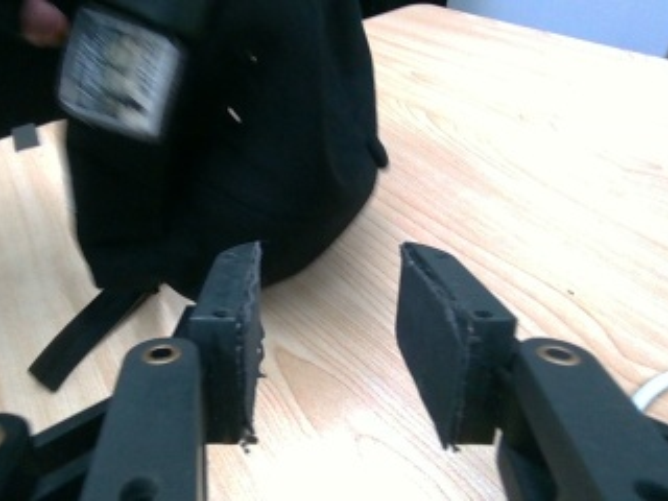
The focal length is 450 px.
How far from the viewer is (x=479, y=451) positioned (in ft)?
0.592

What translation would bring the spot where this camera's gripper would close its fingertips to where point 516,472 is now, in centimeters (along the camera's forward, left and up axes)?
(-4.4, -2.9, -2.4)

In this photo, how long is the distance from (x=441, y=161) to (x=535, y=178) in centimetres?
6.2

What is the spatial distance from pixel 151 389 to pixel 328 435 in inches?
5.50

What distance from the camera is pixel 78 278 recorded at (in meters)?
0.256

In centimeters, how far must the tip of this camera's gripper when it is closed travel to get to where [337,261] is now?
14.6

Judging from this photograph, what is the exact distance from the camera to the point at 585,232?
27.2 cm

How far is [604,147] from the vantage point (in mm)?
340

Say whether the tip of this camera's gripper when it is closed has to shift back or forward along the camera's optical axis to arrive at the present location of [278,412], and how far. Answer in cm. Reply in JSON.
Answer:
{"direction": "forward", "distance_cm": 8.0}

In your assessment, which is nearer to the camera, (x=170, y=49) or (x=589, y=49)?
(x=170, y=49)

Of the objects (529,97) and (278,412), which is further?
(529,97)

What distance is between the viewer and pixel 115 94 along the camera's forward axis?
0.132 m

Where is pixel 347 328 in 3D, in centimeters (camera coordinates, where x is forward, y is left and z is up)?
(22.4, -0.6, -3.8)

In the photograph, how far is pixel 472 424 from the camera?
0.079m

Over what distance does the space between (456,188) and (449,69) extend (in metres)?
0.199

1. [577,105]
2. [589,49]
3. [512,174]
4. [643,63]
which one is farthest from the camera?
[589,49]

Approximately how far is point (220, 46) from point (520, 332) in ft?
0.589

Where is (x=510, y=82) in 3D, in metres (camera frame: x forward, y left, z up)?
(0.423, -0.157, 0.151)

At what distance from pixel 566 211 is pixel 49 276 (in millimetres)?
315

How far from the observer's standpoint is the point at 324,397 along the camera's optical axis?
7.78 inches

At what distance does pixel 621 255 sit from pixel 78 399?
11.25 inches

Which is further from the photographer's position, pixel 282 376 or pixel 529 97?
pixel 529 97

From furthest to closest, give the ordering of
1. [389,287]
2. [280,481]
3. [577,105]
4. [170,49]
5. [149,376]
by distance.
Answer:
[577,105] → [389,287] → [280,481] → [170,49] → [149,376]

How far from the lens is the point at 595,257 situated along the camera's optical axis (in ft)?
0.845

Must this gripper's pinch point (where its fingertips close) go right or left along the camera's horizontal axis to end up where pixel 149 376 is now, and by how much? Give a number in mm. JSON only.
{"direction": "left", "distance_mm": 24}

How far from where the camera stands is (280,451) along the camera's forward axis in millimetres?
180

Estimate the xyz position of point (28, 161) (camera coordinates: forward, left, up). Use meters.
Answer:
(0.355, 0.257, 0.075)
